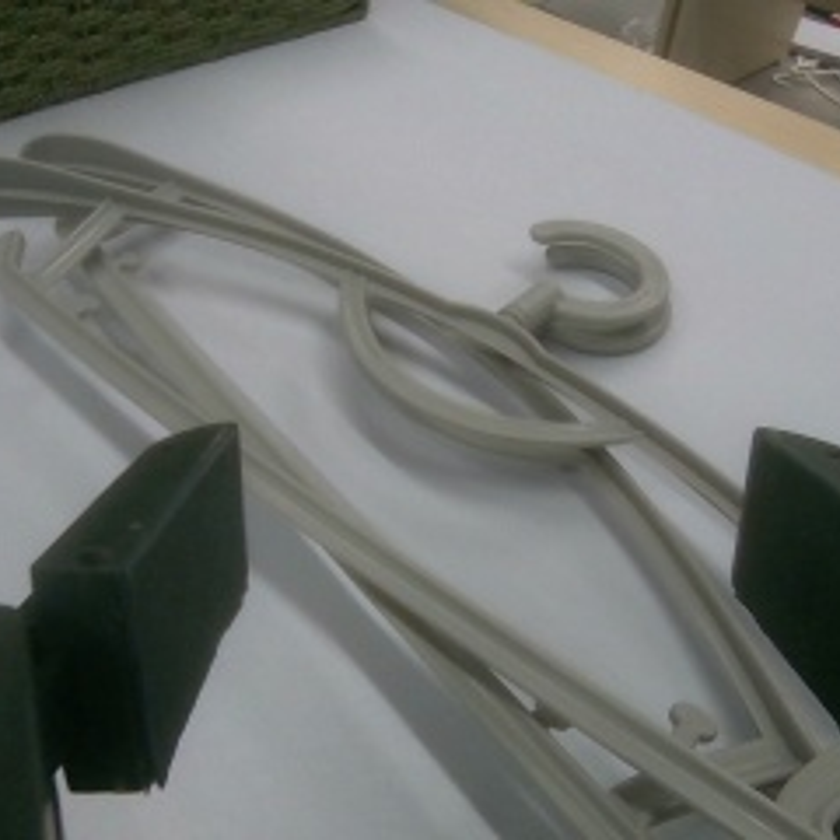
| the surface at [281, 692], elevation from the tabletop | 0.0 inches |
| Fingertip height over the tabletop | 4.2 inches |
